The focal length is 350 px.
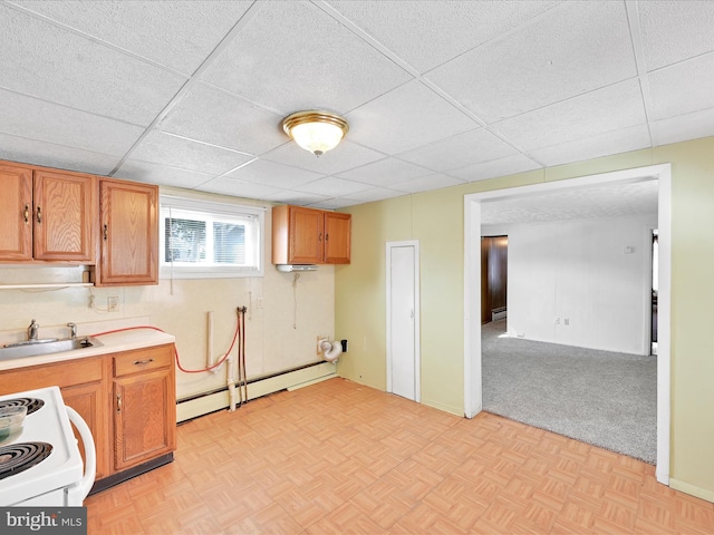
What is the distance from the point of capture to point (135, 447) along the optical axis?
2.55 meters

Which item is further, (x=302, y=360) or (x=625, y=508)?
(x=302, y=360)

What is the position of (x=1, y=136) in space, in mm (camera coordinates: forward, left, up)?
(2039, 2078, 766)

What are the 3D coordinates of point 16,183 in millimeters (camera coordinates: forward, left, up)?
(2330, 2277, 563)

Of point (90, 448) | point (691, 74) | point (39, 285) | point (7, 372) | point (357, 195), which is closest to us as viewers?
point (90, 448)

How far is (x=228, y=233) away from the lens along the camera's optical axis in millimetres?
3947

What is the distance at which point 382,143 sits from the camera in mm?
2275

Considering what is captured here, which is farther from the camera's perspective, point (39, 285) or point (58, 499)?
point (39, 285)

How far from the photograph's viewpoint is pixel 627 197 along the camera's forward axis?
4.32 metres

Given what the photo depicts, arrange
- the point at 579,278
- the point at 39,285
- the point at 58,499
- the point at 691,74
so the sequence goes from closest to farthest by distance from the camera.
1. the point at 58,499
2. the point at 691,74
3. the point at 39,285
4. the point at 579,278

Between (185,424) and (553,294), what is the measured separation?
6516 millimetres

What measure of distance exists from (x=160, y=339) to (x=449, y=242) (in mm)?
2786

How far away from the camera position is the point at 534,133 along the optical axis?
2.15 m

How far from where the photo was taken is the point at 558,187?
2910 millimetres

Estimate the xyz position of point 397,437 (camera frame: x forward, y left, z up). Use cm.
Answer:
(312, -36, -152)

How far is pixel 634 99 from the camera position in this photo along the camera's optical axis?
1.72m

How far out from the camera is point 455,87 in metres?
1.58

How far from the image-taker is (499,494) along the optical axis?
7.66 ft

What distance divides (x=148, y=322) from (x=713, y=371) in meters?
4.39

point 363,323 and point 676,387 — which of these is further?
point 363,323

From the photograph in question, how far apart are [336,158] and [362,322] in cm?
249

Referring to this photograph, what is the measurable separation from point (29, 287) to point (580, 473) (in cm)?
427

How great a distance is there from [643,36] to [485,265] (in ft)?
26.6
